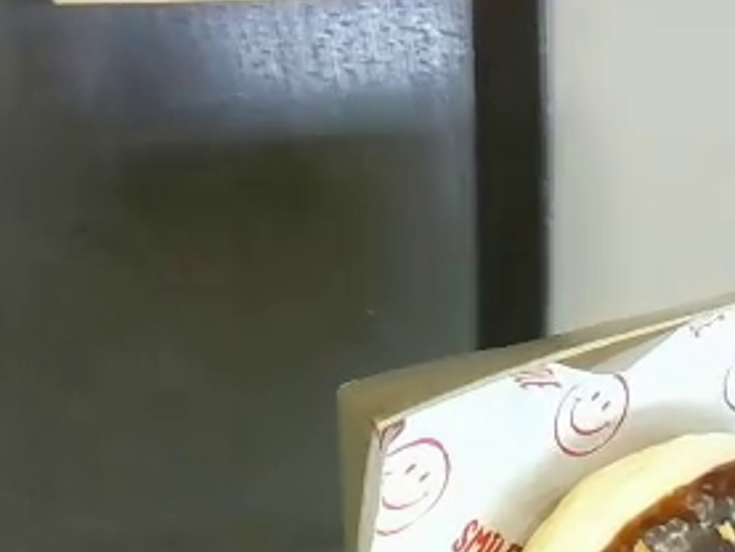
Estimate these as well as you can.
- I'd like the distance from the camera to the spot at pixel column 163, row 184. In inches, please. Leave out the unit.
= 12.2
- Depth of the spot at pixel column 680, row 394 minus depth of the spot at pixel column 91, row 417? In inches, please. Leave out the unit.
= -5.9
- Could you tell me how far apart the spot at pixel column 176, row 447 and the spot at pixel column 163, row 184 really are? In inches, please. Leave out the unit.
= 3.7
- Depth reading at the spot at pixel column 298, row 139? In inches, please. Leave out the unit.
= 12.3
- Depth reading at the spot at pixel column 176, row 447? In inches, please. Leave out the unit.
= 13.2
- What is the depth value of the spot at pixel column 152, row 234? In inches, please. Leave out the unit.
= 12.3
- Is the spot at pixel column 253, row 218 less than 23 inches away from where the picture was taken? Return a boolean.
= true
